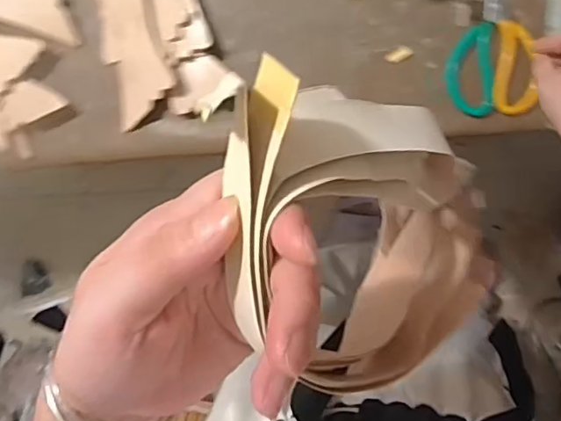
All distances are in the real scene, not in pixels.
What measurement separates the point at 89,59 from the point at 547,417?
1181mm

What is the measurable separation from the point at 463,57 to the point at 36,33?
0.507 meters

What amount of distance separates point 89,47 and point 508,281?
42.71 inches

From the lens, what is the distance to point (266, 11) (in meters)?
0.675

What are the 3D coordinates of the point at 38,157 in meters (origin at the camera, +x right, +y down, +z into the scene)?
(-0.304, -0.066, 0.740)

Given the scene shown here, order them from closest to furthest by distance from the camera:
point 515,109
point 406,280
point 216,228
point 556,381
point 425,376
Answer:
point 216,228 < point 406,280 < point 425,376 < point 515,109 < point 556,381

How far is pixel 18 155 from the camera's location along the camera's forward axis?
73.1 cm

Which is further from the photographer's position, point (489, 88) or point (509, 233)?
point (509, 233)

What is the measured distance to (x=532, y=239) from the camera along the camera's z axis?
131.9 cm

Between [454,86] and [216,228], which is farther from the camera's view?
[454,86]

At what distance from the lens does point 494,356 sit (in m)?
0.638

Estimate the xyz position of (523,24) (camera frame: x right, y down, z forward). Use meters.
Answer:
(0.280, -0.214, 0.645)

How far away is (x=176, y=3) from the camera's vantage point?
66.8 cm

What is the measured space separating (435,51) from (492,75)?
71mm

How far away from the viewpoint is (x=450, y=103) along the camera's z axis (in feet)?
2.183

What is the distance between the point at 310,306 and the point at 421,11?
1.841 ft

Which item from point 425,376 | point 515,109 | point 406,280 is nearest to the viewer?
point 406,280

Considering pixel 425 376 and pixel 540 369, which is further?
pixel 540 369

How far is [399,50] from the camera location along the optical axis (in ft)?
2.178

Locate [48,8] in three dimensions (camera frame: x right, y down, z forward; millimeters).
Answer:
(-274, -240, 703)

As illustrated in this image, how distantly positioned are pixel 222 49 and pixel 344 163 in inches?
20.80

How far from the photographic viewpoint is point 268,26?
676mm

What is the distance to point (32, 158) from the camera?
73.8 cm
